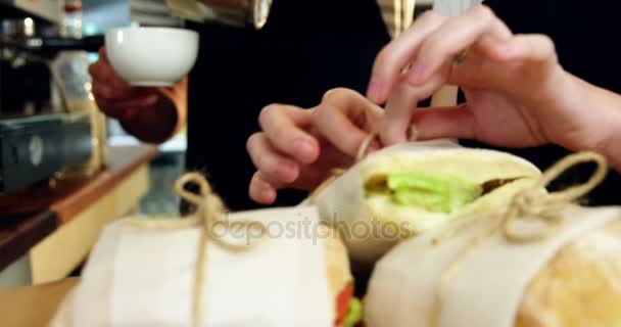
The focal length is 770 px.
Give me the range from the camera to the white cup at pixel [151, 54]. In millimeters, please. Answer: Maybe 739 mm.
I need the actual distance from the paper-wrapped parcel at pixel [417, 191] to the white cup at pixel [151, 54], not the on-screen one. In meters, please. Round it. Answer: ~0.35 m
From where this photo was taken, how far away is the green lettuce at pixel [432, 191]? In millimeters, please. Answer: Roughly 487 mm.
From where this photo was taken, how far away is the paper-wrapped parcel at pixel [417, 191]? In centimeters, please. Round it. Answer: Depth: 49 cm.
